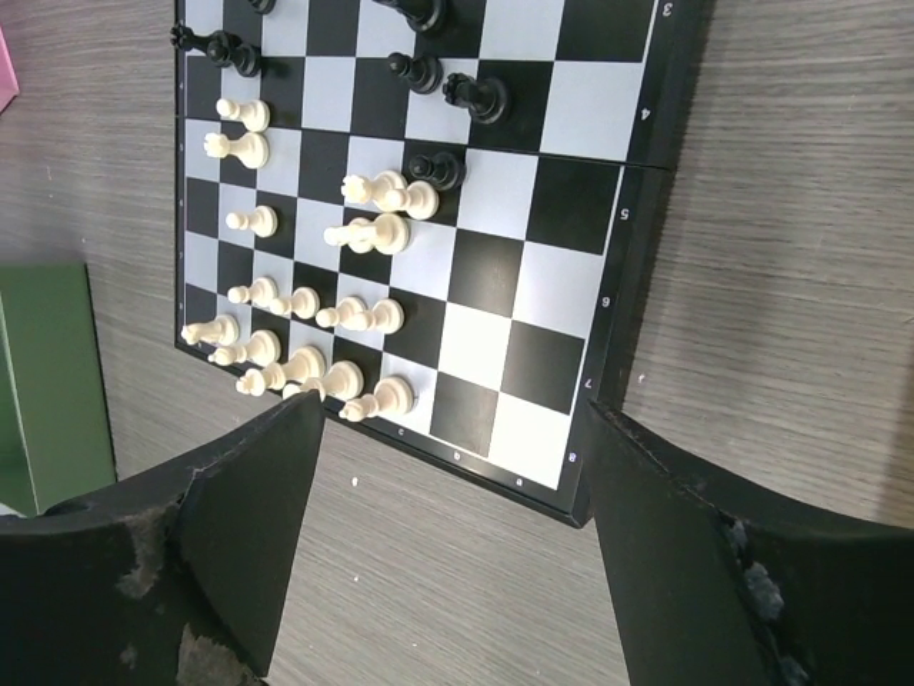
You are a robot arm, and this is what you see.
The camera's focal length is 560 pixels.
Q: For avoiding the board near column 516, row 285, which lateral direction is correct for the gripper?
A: left
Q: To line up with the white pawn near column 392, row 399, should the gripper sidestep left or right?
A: left
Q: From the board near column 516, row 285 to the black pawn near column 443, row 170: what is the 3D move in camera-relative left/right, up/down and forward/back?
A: 2.9 cm left, 4.5 cm up, 0.2 cm back
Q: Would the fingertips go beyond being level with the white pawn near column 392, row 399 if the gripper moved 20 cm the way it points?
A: yes
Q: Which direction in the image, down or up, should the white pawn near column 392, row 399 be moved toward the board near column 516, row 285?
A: up
